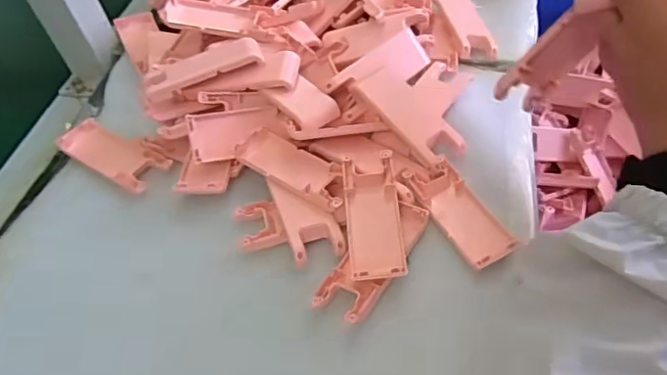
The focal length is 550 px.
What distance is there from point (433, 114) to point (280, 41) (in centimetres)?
16.9

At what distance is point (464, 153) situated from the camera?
1.439 feet

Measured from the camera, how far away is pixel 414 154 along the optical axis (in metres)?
0.44

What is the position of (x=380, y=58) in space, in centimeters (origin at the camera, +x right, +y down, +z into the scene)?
(4.3, -11.2, 48.3)

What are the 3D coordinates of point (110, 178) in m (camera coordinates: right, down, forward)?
(-0.185, -0.007, 0.479)

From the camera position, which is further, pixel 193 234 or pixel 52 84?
pixel 52 84

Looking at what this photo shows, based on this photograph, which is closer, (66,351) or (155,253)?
(66,351)

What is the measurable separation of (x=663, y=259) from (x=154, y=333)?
32.4 centimetres

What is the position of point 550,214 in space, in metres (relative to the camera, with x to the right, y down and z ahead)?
(0.236, 0.029, 0.578)

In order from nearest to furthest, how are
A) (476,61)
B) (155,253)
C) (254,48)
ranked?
(155,253)
(254,48)
(476,61)

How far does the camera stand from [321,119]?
466mm

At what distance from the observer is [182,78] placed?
46.8cm

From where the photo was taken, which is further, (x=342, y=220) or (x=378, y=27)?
(x=378, y=27)

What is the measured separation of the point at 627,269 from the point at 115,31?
22.17 inches

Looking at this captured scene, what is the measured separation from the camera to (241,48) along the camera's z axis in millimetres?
480

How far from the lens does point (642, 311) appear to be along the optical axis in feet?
0.72

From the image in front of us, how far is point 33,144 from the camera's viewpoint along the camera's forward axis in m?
0.53

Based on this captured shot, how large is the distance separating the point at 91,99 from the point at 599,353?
0.52 m

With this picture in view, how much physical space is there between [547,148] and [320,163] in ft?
1.01

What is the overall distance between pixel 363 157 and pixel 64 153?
0.873ft

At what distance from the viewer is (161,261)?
0.42 meters

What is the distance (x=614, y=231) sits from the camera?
230mm

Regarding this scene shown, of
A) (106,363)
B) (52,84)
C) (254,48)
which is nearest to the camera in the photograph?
(106,363)
